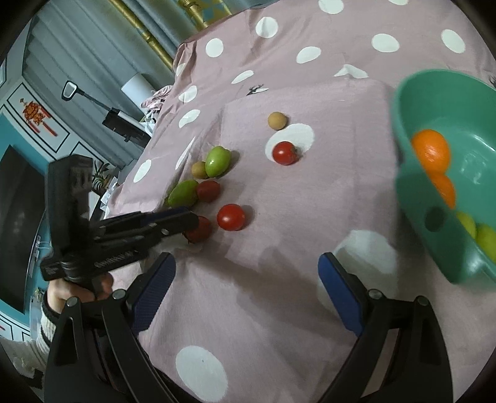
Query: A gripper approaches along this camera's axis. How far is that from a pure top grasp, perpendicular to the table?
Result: 42 degrees
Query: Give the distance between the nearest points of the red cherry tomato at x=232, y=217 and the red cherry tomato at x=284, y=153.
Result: 7cm
